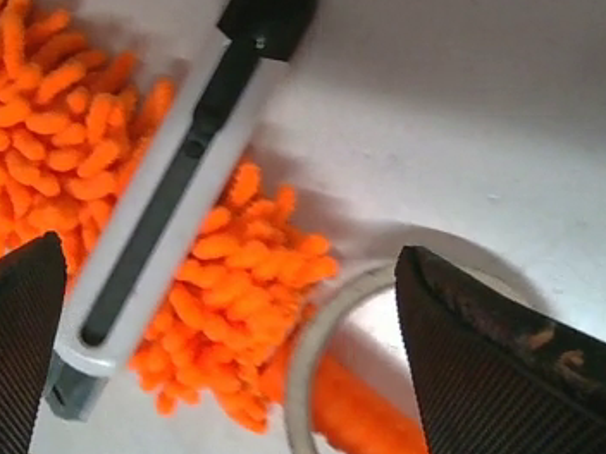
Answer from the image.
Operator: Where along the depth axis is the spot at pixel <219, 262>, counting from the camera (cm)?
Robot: 22.8
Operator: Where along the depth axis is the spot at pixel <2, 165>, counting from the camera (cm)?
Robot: 22.7
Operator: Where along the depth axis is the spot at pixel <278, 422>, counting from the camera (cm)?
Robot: 27.3
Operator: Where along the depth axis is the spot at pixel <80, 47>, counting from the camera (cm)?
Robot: 24.5
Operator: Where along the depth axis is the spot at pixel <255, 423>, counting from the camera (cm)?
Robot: 24.9
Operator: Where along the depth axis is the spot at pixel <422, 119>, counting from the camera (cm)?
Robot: 23.1
